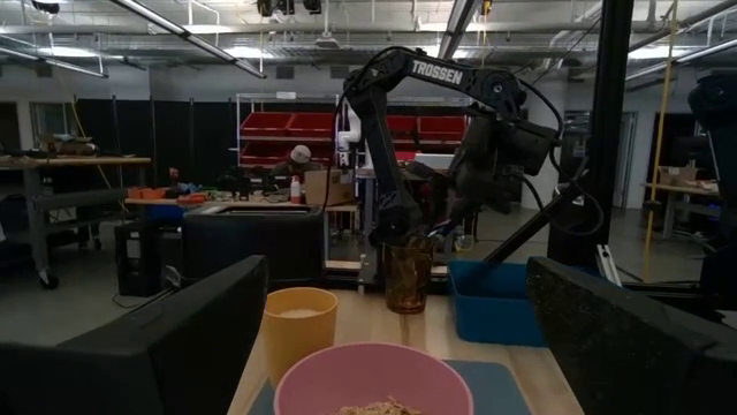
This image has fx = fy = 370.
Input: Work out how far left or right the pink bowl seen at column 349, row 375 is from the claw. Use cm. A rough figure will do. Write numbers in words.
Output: Three centimetres to the left
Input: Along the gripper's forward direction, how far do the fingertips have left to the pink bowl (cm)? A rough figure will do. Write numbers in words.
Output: Eighteen centimetres
